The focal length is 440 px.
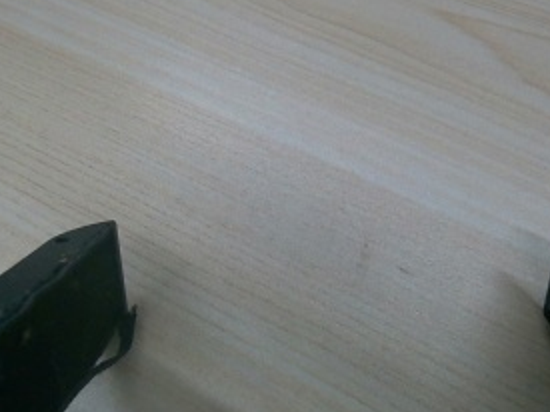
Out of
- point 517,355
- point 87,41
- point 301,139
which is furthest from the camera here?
point 87,41

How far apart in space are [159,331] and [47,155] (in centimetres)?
6.1

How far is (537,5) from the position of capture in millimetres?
142

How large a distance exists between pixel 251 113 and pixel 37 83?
6.7 centimetres

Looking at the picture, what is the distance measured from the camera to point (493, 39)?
0.136m

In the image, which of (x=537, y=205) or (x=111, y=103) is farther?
(x=111, y=103)

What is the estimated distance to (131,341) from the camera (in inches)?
3.95

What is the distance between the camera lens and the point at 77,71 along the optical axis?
138 mm

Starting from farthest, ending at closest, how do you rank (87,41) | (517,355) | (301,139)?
(87,41) → (301,139) → (517,355)

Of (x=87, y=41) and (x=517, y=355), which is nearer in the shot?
(x=517, y=355)

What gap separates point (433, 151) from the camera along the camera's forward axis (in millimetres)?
119

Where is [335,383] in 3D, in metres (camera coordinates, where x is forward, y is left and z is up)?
(0.094, -0.013, -0.039)

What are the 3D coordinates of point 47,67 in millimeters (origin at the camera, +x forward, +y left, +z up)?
(139, 71, 44)

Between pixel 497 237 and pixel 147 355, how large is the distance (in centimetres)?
8.9

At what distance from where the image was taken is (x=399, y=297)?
10.2 centimetres

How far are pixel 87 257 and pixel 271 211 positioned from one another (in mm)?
51

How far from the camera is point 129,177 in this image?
0.393 ft

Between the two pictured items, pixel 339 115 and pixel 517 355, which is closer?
pixel 517 355

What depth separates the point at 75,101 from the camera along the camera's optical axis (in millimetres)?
132

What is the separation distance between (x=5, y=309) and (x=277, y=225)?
6.5 cm

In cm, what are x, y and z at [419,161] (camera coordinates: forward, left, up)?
(11.7, -4.0, 1.2)

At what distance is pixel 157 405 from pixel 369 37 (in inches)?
4.75

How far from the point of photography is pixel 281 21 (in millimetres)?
143
